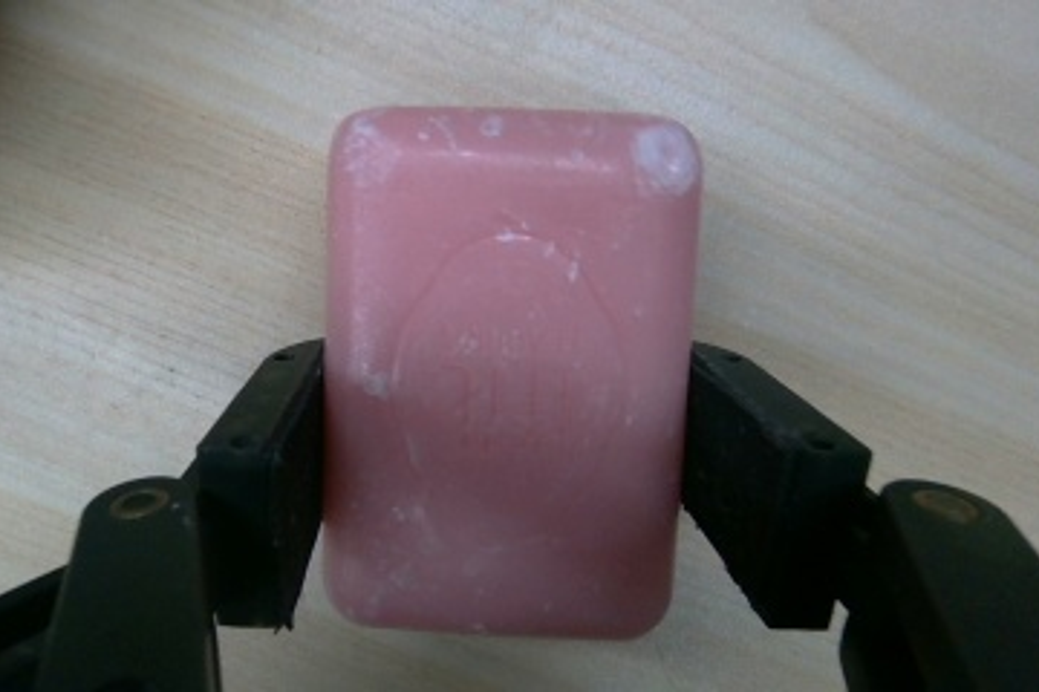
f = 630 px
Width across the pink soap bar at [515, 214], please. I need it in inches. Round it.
2 in
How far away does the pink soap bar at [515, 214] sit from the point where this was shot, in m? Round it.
0.08 m
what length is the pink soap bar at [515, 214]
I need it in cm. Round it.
7 cm
